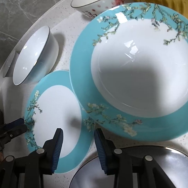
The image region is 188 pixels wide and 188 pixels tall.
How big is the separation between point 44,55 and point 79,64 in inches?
2.88

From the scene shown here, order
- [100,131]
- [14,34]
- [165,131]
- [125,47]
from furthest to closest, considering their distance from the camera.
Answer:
1. [14,34]
2. [125,47]
3. [100,131]
4. [165,131]

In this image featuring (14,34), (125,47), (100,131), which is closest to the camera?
(100,131)

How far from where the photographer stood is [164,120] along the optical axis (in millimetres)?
89

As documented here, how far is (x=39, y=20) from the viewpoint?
0.846 ft

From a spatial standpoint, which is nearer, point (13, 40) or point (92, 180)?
point (92, 180)

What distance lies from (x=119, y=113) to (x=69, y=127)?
0.283 ft

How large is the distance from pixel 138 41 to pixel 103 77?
0.085 metres

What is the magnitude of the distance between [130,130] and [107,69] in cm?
9.5

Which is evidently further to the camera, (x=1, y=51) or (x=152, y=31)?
(x=1, y=51)

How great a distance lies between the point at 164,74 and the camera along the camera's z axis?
11.9 centimetres

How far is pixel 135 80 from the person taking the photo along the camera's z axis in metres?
0.132

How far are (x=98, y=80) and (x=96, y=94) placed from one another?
0.027 m

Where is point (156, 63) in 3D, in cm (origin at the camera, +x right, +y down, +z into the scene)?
(8.8, -4.4, 12.7)

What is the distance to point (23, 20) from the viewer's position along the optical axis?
0.240 m

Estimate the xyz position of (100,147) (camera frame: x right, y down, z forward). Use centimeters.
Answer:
(0.7, 4.8, 8.8)

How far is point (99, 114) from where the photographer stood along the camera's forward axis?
114 millimetres

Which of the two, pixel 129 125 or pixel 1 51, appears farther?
pixel 1 51

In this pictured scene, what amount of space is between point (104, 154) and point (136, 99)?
0.256 feet

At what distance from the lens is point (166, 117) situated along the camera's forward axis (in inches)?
3.62

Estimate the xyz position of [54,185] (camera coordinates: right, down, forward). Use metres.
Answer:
(-0.071, 0.181, 0.142)

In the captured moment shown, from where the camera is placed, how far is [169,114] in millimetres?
92

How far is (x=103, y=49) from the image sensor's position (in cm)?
16.8
